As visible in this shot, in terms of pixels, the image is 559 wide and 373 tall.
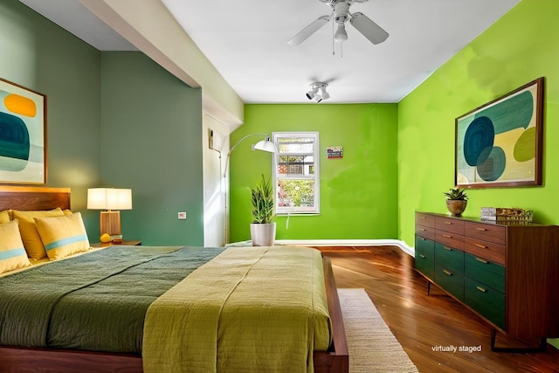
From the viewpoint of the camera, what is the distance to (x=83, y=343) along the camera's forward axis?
58.4 inches

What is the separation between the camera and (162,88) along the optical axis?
399cm

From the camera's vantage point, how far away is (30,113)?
2906 millimetres

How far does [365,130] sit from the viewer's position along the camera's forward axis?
19.4 ft

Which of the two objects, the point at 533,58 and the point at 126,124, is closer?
the point at 533,58

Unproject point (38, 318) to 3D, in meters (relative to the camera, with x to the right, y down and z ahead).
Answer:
(-1.18, 0.65, 1.52)

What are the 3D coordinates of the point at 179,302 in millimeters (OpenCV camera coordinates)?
(-478, 555, 1478)

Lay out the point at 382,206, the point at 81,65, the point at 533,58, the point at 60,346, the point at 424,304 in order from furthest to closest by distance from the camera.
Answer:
the point at 382,206 > the point at 81,65 > the point at 424,304 > the point at 533,58 > the point at 60,346

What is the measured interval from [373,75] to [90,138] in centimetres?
386

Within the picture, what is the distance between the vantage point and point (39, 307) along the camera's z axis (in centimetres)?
154

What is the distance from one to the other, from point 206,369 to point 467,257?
2.31 metres

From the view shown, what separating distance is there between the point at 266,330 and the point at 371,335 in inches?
53.8

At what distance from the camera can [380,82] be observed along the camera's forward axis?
4.75 m

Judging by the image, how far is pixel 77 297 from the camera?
1.57m

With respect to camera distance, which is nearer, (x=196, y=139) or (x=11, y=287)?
(x=11, y=287)

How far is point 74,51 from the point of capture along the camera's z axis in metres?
3.54

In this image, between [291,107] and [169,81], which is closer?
[169,81]

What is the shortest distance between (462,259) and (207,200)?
3171 mm

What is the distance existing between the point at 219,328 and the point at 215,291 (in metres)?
0.27

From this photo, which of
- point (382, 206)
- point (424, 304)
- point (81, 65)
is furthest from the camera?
point (382, 206)

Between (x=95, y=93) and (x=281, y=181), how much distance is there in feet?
10.9

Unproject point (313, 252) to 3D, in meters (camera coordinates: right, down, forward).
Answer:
(0.30, 0.59, 2.76)

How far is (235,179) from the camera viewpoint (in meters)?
5.90
